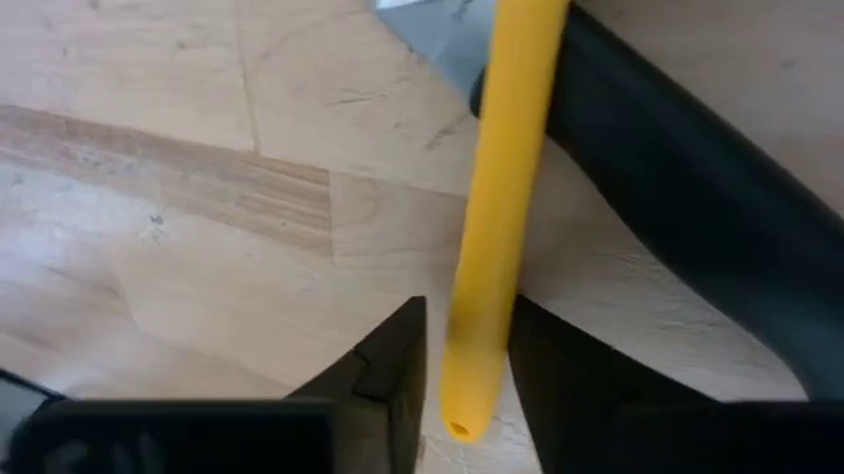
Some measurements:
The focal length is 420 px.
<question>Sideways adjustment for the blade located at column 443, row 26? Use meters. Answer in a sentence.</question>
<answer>The arm's lateral step to align the jaws with the blade located at column 443, row 26 is 0.007 m to the left.</answer>
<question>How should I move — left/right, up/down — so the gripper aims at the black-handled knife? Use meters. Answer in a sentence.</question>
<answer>The in-plane displacement between the gripper axis and the black-handled knife amounts to 0.037 m to the right and 0.035 m up.</answer>
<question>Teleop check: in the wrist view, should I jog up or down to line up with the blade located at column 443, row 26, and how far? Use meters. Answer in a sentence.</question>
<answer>To bring the jaws onto the blade located at column 443, row 26 vertically in the wrist view, the gripper should travel 0.064 m up.</answer>
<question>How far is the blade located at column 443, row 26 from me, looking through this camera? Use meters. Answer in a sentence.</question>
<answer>Relative to the camera, the blade located at column 443, row 26 sits at a depth of 0.068 m.</answer>
